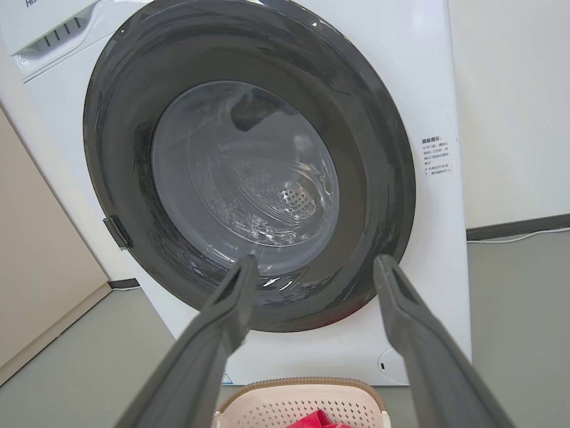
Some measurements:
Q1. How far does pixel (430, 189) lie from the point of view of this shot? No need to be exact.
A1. 34 cm

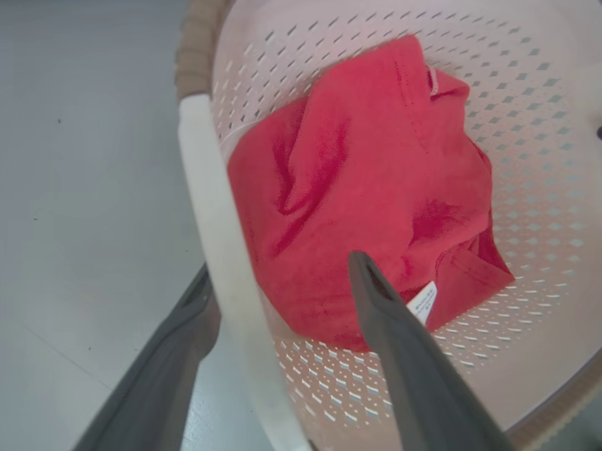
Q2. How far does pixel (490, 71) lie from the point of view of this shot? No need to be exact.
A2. 20 cm

